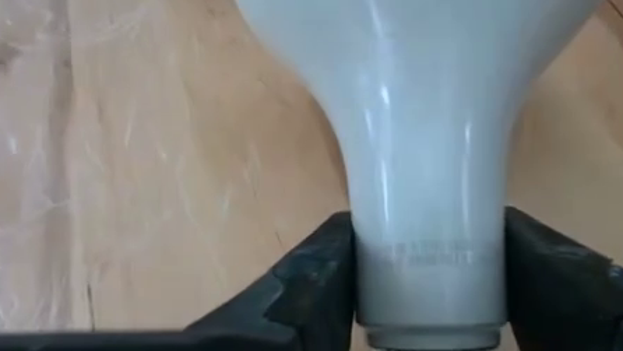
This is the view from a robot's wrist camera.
how much sideways and how much vertical for the gripper to target the bulb near (418, 48)
Report lengths in centimetres. Roughly is fine.
Answer:
left: 0 centimetres, up: 5 centimetres
i need the depth for the bulb near (418, 48)
Report lengths in centimetres. Roughly is fine.
Answer:
9 centimetres
